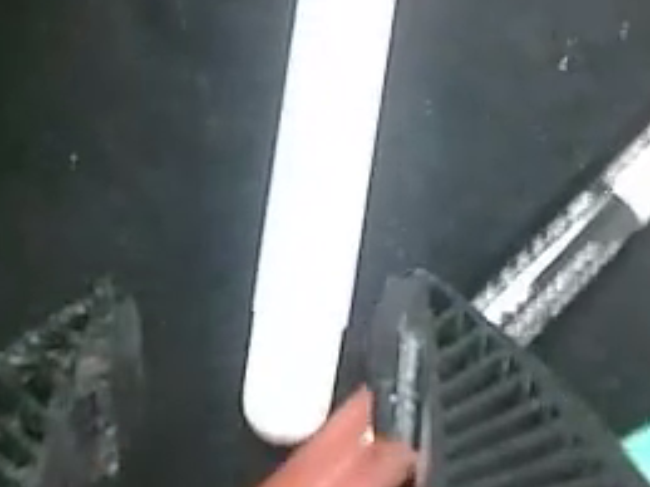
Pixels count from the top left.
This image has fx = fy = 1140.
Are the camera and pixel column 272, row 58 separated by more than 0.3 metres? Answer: No.
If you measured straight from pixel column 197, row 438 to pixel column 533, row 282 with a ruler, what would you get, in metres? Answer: The direct distance between pixel column 197, row 438 and pixel column 533, row 282 works out to 0.048 metres.
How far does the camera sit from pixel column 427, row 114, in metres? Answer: The camera sees pixel column 427, row 114 at a depth of 0.151 metres.
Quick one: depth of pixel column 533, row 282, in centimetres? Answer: The depth of pixel column 533, row 282 is 15.3 centimetres.
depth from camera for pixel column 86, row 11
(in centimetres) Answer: Looking through the camera, pixel column 86, row 11 is about 14.1 centimetres away.
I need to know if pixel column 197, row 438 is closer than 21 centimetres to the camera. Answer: Yes.
